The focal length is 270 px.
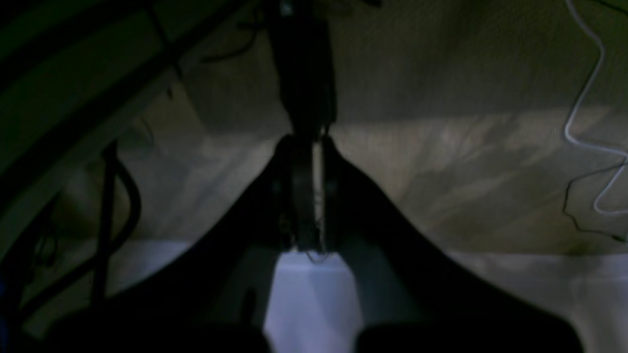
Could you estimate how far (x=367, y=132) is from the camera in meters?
0.721

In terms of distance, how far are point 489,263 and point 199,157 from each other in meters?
1.157

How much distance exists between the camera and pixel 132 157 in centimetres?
90.3

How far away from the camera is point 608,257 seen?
3.290ft

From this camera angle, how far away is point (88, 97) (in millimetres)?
124

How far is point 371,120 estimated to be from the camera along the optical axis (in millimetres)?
692

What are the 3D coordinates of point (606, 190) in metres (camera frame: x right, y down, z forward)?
(0.839, 0.039, 0.767)

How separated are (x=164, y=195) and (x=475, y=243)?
119.3 centimetres

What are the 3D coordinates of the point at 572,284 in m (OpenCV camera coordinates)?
(0.966, 0.405, 1.001)

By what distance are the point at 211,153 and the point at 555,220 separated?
112.8 cm

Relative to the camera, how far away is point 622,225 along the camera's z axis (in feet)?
2.832

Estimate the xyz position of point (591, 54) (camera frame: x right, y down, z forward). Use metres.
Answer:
(0.544, -0.239, 0.522)

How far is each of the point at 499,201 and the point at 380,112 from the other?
51.0cm

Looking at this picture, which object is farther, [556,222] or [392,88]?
[556,222]

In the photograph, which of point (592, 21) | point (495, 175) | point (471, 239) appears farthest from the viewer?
point (471, 239)

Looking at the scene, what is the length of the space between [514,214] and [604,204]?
24.0 centimetres

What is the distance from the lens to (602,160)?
27.25 inches

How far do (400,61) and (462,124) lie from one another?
236 mm

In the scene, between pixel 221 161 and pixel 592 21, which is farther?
pixel 221 161

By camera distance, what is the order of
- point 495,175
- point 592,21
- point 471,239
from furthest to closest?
point 471,239 → point 495,175 → point 592,21

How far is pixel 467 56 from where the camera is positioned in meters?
0.554

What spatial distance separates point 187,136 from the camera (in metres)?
0.806

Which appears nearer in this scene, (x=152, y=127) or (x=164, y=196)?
(x=152, y=127)
